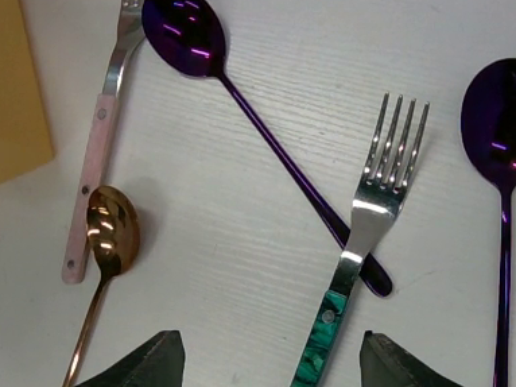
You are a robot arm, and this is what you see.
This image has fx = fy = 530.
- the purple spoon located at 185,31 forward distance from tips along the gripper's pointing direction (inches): 8
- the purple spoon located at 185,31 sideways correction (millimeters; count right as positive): -47
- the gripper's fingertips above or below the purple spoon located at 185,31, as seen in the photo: below
